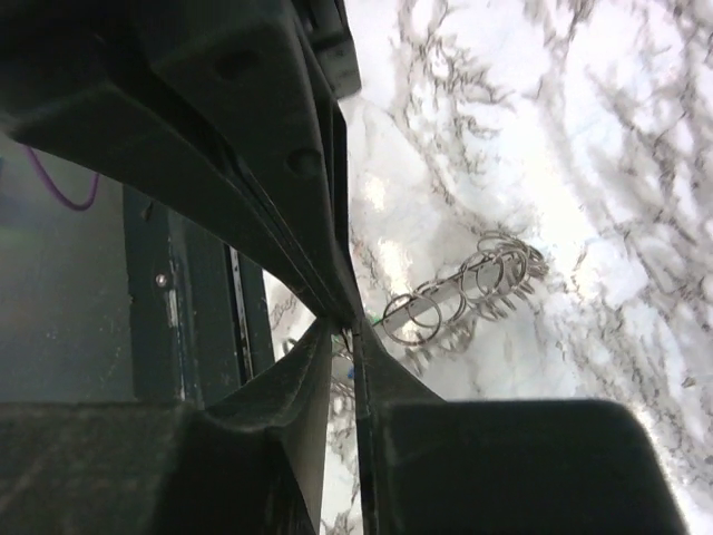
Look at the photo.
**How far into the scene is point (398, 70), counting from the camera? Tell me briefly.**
The distance from the camera to point (398, 70) is 364 mm.

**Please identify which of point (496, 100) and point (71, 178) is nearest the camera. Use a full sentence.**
From the camera's viewpoint, the closer of point (496, 100) and point (71, 178) is point (496, 100).

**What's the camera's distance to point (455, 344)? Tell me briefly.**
Point (455, 344) has a depth from the camera of 306 mm.

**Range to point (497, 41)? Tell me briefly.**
The camera's distance to point (497, 41) comes out to 332 mm.

